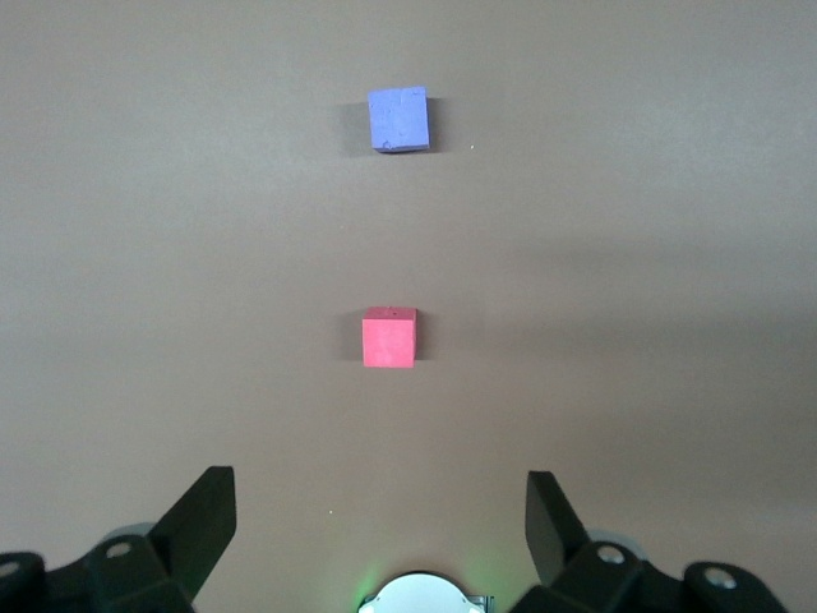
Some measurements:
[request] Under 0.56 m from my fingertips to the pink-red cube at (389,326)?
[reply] yes
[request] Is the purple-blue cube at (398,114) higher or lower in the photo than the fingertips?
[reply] higher
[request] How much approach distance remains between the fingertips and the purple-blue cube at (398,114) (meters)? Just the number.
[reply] 0.379
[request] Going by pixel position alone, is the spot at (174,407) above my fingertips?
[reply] yes
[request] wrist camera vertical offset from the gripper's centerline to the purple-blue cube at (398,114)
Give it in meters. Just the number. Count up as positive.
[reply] 0.239
